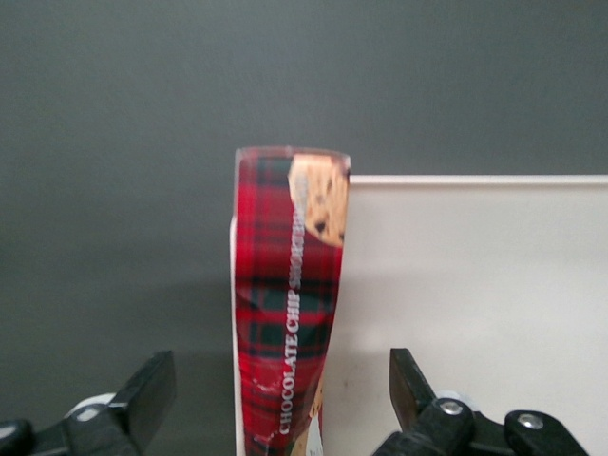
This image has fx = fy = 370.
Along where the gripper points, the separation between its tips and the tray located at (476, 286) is 0.04 m.
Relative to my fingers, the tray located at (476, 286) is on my right.
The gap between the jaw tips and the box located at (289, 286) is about 0.06 m.
